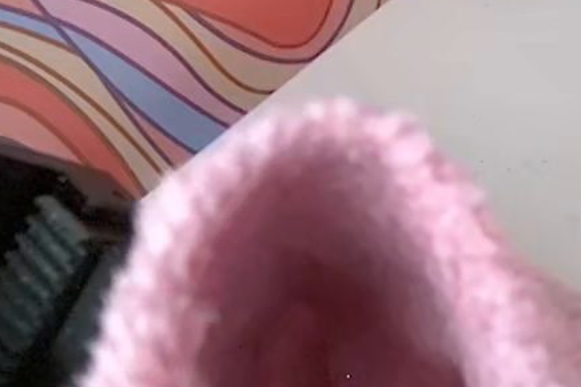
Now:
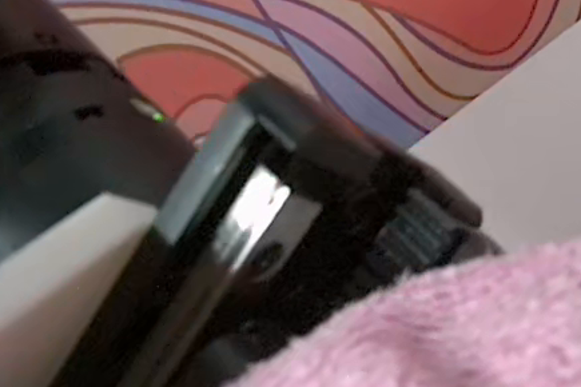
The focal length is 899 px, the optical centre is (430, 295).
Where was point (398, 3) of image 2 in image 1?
out of view
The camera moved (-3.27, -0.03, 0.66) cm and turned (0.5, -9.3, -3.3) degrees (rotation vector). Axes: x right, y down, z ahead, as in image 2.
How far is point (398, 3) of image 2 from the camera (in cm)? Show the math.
Same point in image 1: out of view, so can't triangulate
Depth ≈ 65.1 cm
